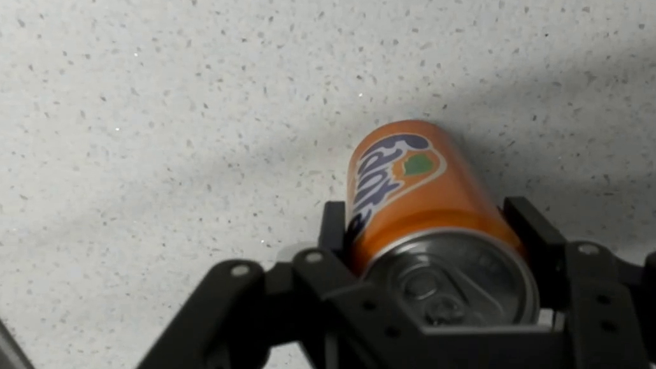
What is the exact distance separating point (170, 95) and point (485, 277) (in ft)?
0.540

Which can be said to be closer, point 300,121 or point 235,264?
point 235,264

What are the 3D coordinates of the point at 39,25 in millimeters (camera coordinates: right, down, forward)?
(-131, -72, 213)

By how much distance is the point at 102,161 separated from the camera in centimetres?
23.9

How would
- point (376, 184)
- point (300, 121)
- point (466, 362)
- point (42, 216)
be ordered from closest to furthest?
point (466, 362), point (376, 184), point (300, 121), point (42, 216)

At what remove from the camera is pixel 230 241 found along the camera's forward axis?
253mm

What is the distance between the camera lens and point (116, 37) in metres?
0.212

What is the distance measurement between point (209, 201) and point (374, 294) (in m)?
0.163

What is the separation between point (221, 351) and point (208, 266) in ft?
0.554

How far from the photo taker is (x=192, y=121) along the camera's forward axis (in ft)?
0.742

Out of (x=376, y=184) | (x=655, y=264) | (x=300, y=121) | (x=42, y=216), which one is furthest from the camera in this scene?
(x=42, y=216)

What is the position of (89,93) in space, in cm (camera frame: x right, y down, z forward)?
(-11.4, -4.4, 22.5)

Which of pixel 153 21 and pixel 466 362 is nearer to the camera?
pixel 466 362

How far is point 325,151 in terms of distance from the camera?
0.227 m

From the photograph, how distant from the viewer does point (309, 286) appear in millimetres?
108

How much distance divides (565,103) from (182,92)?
17.8 cm

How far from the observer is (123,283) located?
0.270 m

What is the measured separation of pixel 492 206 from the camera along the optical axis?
0.477 ft

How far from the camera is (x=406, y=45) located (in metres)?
0.204

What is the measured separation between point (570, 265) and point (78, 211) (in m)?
0.238

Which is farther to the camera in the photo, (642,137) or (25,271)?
(25,271)

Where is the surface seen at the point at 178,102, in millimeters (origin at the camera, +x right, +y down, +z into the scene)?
(-71, -39, 223)

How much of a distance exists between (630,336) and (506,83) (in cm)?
14.7
